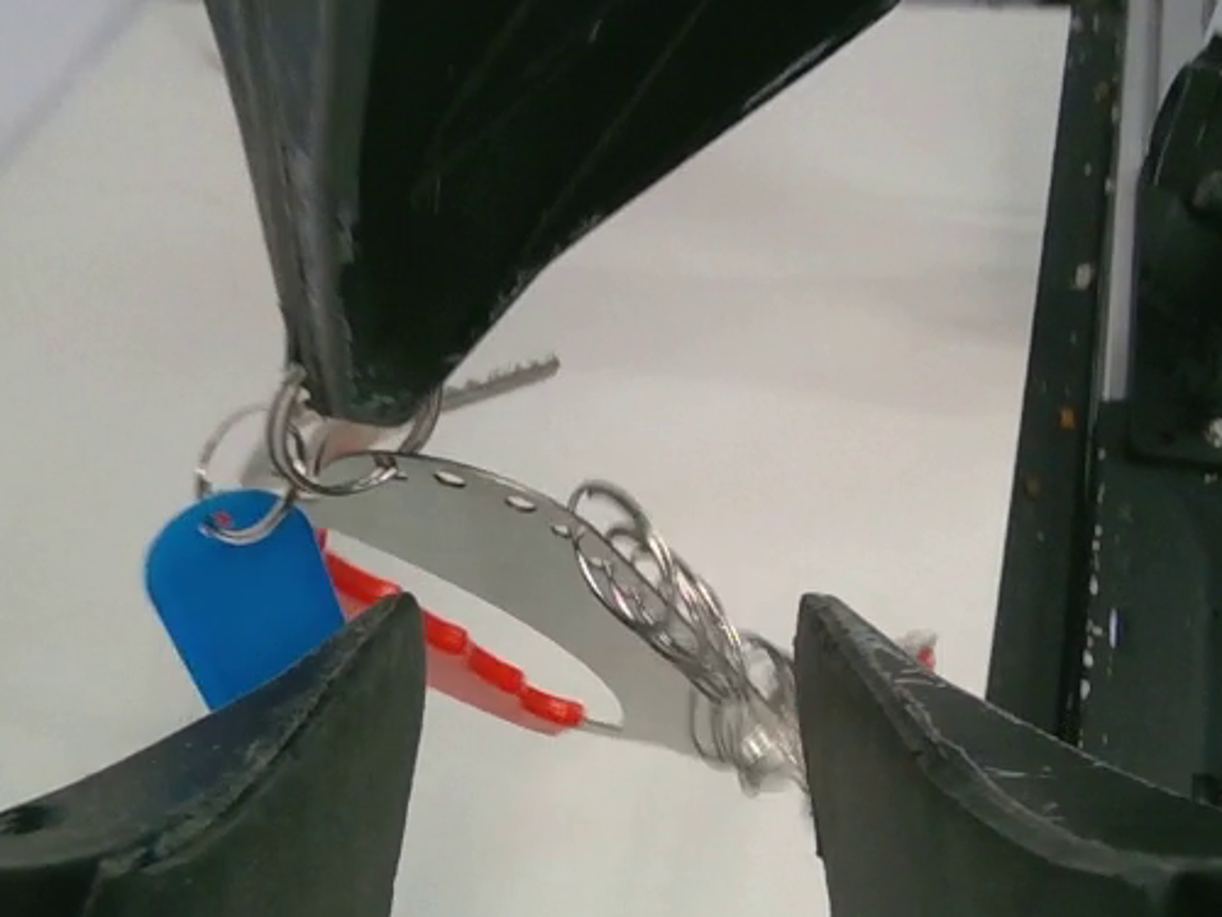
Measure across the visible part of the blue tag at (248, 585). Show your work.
True span ≈ 2.1 cm
Edge pixels: (168, 627), (319, 548)
Span in the image = √((319 - 168)² + (627 - 548)²) = 170 px
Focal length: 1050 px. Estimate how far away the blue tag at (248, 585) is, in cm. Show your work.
Distance from the camera = focal length · true span / span in the image = 1050 · 2.1 / 170 = 13.0 cm
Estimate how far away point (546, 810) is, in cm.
42.0
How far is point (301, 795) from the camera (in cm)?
9.1
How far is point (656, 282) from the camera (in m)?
0.574
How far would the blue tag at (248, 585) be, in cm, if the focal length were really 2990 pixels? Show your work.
Distance from the camera = focal length · true span / span in the image = 2990 · 2.1 / 170 = 36.9 cm
